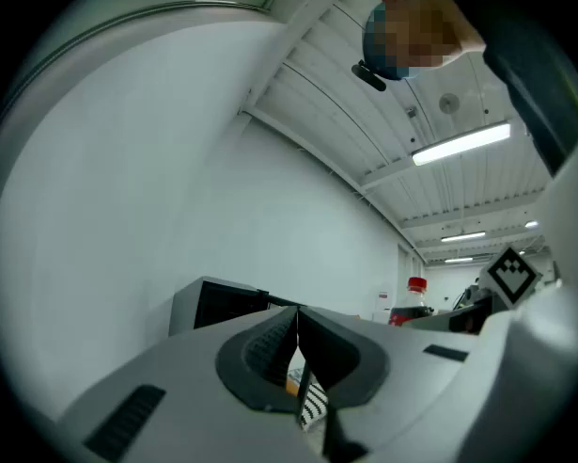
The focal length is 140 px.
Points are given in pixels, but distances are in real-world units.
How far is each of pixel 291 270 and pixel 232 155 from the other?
1.26 metres

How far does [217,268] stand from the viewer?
3.362ft

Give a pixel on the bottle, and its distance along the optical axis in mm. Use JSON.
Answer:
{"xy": [412, 301], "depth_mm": 150}

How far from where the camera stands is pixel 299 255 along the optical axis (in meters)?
1.44

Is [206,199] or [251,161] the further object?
[251,161]

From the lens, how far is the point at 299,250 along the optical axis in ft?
4.77

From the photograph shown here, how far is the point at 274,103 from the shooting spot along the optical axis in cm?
130.2

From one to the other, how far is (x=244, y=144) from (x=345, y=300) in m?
2.24

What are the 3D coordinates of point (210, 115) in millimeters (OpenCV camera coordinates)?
(-501, -741, 696)

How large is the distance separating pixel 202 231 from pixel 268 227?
568 mm

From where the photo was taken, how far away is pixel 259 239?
124.9 cm

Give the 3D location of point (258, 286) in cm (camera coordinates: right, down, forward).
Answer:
(-26.2, 47.6, 116.8)

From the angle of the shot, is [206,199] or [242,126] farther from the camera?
[242,126]

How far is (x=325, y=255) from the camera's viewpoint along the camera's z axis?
1637mm

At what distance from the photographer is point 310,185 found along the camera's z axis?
5.569ft

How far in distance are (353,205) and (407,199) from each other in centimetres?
119.1

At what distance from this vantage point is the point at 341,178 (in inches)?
82.47

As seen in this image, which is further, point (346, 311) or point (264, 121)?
point (346, 311)
